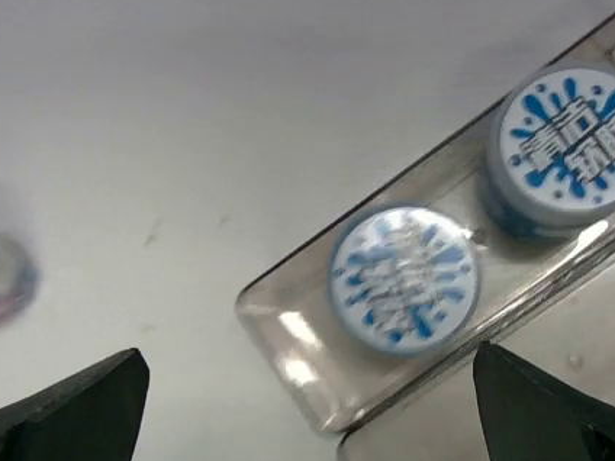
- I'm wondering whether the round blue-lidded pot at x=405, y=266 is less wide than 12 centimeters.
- yes
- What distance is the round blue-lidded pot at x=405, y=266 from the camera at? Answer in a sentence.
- That's 23.3 centimeters.
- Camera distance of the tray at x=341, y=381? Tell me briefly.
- Roughly 30.4 centimeters.
